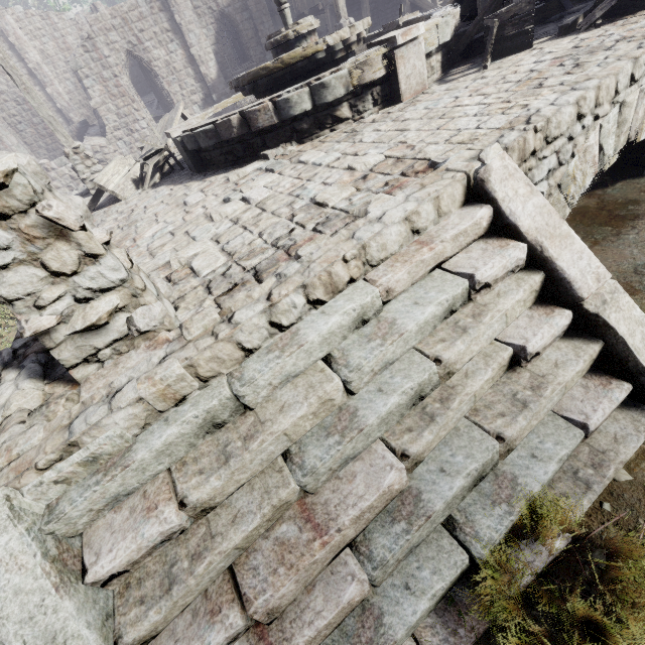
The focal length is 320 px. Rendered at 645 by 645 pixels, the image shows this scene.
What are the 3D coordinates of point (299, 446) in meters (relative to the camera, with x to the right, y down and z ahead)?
(-0.14, 0.76, 1.96)

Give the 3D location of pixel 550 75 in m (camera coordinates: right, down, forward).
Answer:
(2.55, -2.76, 3.60)

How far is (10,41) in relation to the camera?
96.9 ft

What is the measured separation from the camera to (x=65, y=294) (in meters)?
1.95

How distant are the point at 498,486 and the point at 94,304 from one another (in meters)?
2.83

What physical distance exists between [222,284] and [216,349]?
872 mm

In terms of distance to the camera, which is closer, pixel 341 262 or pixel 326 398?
pixel 326 398

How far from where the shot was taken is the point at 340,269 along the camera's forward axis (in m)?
2.10

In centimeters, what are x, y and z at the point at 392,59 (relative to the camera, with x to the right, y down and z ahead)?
(102, -381, 468)

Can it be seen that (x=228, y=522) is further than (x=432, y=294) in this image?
No

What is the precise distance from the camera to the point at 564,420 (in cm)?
224

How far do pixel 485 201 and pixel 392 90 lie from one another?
12.3 feet

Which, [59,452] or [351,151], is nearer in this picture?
[59,452]

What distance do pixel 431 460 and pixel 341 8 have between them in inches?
585

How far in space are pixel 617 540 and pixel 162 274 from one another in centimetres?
391

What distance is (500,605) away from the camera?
184 cm

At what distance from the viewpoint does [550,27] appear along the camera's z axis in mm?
5301

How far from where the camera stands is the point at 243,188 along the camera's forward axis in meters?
4.30

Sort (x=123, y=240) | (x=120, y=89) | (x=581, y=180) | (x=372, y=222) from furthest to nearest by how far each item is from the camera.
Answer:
1. (x=120, y=89)
2. (x=123, y=240)
3. (x=581, y=180)
4. (x=372, y=222)

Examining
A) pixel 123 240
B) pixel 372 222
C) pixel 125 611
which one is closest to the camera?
pixel 125 611

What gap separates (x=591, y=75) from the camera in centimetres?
290

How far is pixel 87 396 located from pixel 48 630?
1102 millimetres

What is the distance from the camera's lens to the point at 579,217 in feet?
13.3
